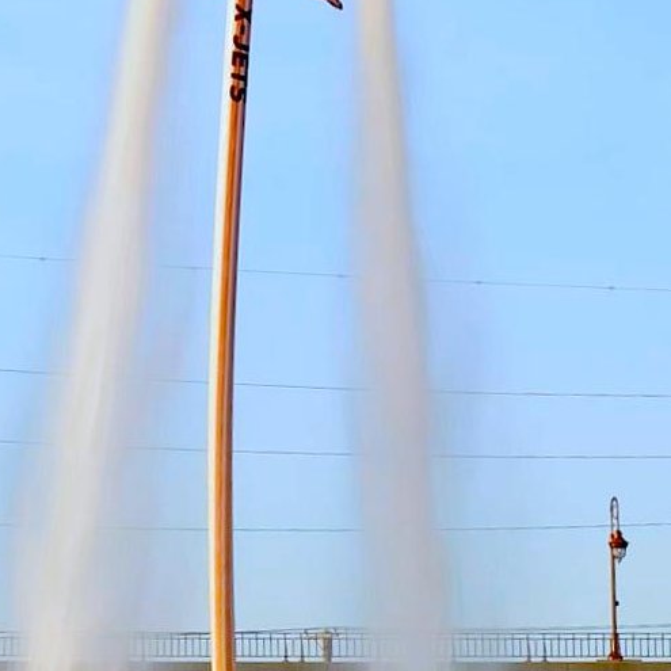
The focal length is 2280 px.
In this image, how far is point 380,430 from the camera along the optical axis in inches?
412

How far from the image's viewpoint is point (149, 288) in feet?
34.6

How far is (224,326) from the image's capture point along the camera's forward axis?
10.1m

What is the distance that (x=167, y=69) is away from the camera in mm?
10665

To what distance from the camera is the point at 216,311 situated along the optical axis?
33.3 feet

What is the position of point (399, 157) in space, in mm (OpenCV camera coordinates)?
(297, -829, 10662)

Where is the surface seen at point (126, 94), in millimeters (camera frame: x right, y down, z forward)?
(-977, -1129, 10679)

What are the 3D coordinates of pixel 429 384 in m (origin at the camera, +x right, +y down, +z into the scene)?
(0.43, 0.23, 10.56)

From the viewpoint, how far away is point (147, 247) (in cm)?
1056

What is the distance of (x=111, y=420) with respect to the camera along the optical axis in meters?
10.4

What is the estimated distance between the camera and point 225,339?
33.0 ft

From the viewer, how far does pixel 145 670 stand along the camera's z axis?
1044 cm
